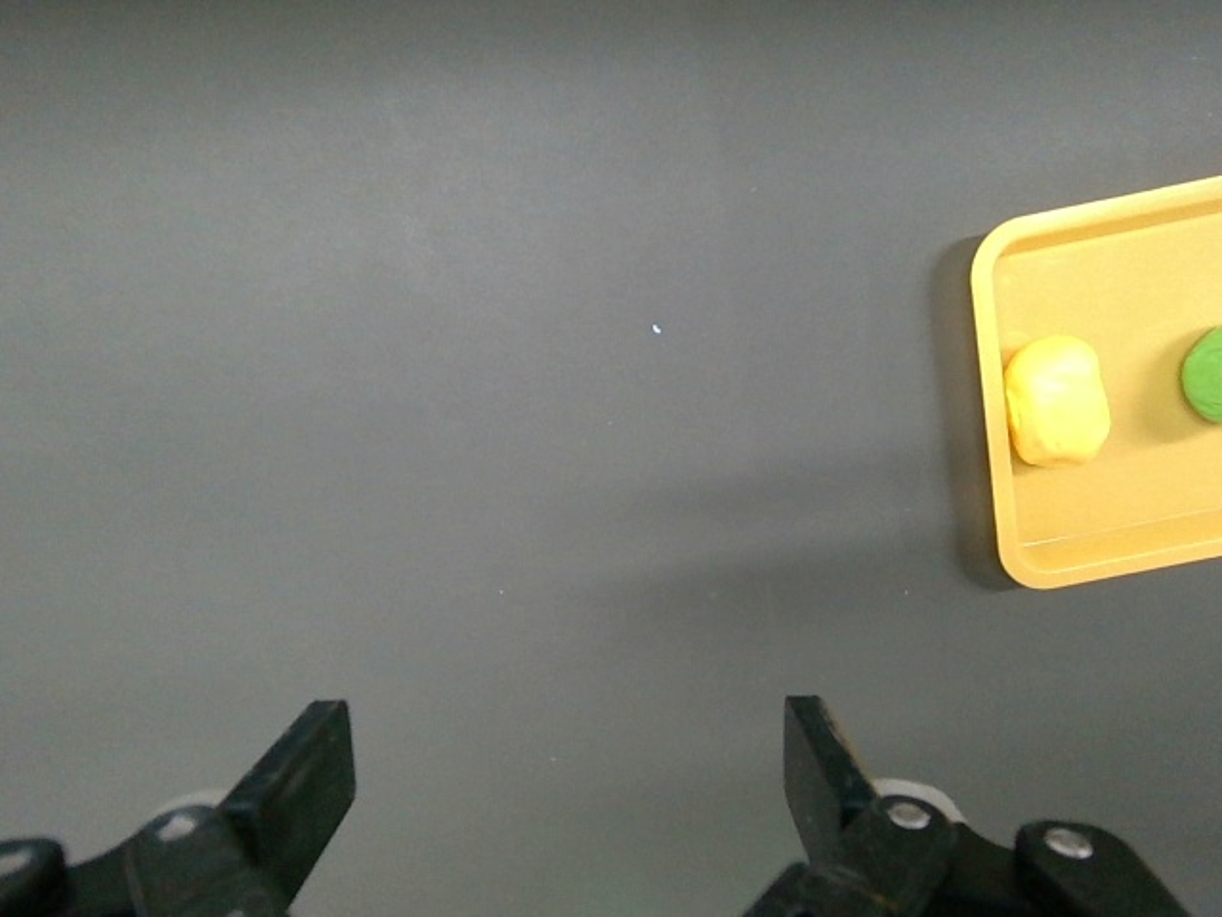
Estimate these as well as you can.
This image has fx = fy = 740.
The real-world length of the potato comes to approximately 8 cm.
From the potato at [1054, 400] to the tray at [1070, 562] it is 13 cm.
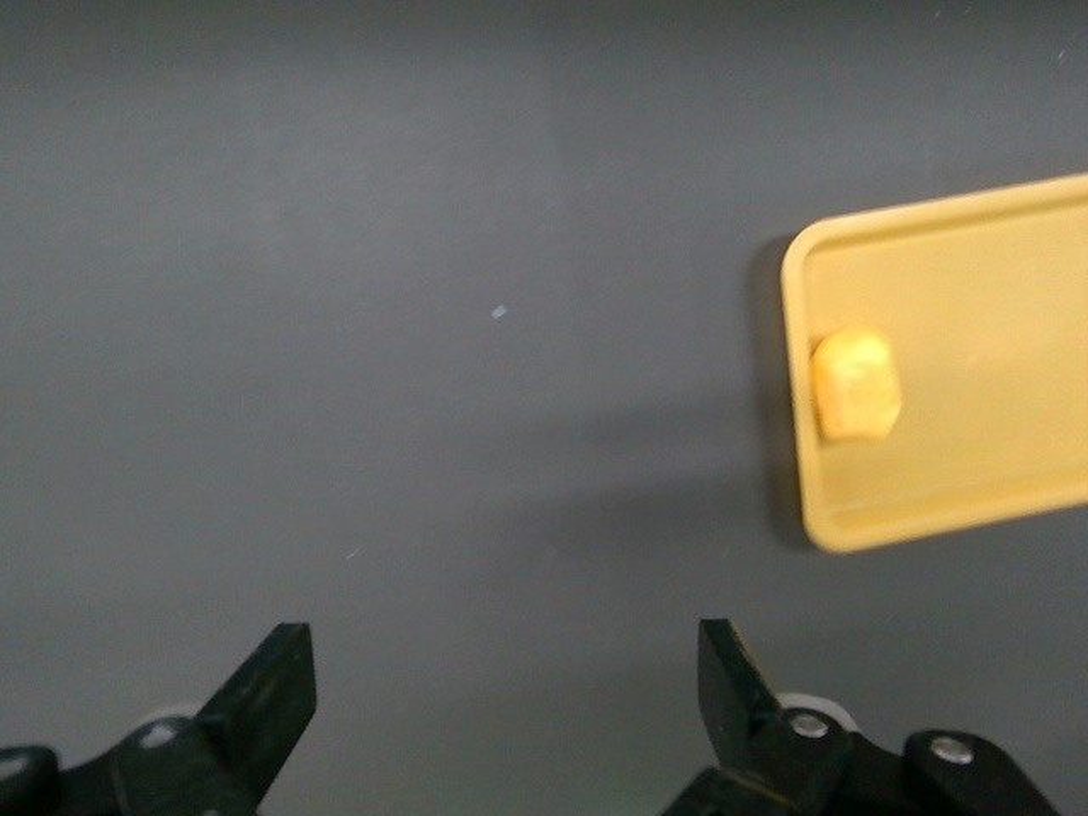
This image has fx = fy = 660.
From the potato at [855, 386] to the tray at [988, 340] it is 14 cm.
